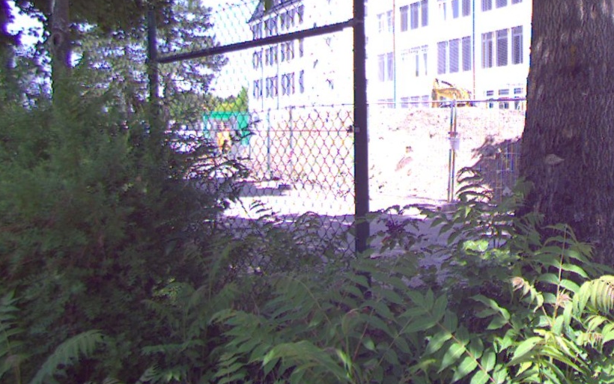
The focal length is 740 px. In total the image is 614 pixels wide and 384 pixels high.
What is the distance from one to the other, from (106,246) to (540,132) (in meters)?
2.41

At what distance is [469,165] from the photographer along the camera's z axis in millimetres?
2844

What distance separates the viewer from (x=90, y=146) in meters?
4.11

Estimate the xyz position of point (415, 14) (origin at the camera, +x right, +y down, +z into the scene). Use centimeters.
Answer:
(951, -1505, 6378)

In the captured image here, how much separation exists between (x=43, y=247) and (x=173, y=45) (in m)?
1.37

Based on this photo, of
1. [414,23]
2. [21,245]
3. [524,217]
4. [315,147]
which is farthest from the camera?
[414,23]

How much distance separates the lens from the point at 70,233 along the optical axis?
3795 millimetres

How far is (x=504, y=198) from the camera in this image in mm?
2559

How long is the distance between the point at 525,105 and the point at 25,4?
42.7ft

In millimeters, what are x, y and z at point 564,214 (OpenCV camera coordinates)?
(942, 84, 2605)

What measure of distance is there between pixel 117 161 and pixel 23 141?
733mm

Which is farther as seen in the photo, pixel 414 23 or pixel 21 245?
pixel 414 23

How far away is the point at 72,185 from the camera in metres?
4.02

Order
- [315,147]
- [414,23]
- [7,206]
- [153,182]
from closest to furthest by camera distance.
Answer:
1. [7,206]
2. [153,182]
3. [315,147]
4. [414,23]

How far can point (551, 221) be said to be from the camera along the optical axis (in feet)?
8.57

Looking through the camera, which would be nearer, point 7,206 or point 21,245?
point 7,206

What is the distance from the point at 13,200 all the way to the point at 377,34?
227ft

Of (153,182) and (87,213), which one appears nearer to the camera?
(87,213)

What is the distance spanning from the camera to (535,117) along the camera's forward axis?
108 inches

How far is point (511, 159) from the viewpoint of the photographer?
9.26ft

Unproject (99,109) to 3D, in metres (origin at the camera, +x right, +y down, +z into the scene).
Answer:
(-1.28, -0.51, 4.96)

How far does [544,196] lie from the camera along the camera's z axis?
266 centimetres

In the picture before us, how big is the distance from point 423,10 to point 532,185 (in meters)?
62.4
